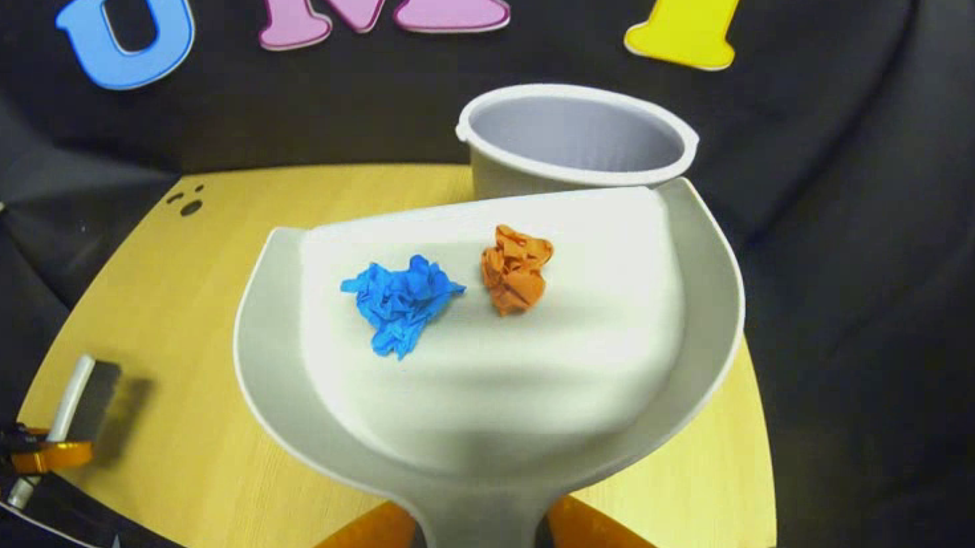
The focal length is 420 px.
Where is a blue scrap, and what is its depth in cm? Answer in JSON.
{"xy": [405, 297], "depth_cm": 17.5}
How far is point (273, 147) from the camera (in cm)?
55.5
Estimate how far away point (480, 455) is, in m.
0.14
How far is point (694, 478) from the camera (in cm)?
31.9
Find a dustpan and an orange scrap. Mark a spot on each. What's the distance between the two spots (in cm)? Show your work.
Dustpan: pixel (528, 400), depth ~ 15.5 cm
Orange scrap: pixel (511, 264), depth ~ 17.4 cm
Offset in the image plane ~ 6.0 cm
Depth offset = 17.4 - 15.5 = 1.9 cm
Total distance = sqrt(offset in the image plane**2 + depth offset**2) = sqrt(6.0**2 + 1.9**2) = 6.3 cm
